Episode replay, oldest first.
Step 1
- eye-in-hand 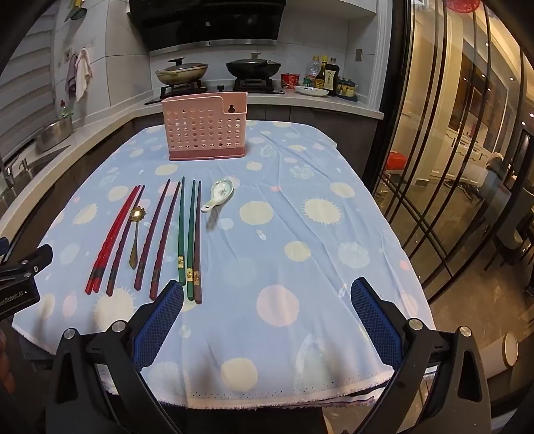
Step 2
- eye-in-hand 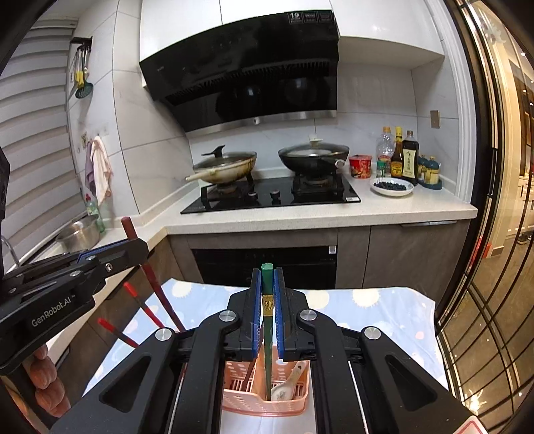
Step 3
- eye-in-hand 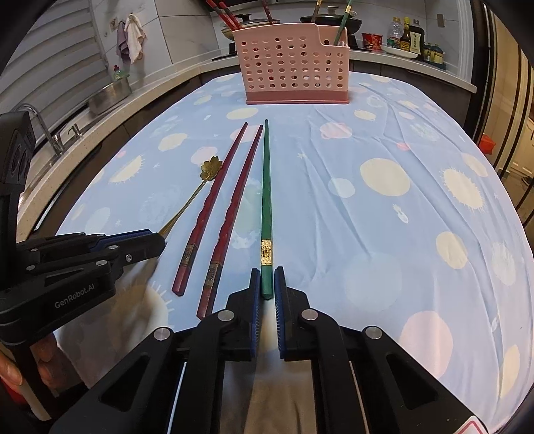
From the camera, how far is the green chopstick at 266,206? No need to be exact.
16 centimetres.

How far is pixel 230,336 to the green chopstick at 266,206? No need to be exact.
11 centimetres.

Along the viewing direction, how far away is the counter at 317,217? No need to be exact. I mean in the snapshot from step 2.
66 centimetres.

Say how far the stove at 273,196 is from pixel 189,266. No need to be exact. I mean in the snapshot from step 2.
48 centimetres.

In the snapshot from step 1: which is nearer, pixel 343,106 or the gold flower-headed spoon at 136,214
The gold flower-headed spoon at 136,214.

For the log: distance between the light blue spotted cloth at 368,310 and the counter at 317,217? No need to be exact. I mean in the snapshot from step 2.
36 centimetres.

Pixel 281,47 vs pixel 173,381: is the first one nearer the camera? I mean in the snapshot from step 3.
No.

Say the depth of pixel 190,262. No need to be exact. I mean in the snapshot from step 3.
14 centimetres.

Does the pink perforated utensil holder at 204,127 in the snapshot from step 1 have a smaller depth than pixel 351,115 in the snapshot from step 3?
No.

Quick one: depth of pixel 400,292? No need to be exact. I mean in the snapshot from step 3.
11 centimetres.

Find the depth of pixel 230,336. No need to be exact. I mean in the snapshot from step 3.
7 centimetres.

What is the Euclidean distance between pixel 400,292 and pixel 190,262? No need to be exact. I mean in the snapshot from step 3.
14 centimetres.

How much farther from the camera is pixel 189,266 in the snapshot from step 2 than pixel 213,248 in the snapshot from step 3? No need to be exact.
73 centimetres.

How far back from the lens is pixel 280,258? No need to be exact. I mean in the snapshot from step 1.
25 centimetres.

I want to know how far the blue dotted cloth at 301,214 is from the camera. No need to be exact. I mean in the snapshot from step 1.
32 centimetres.

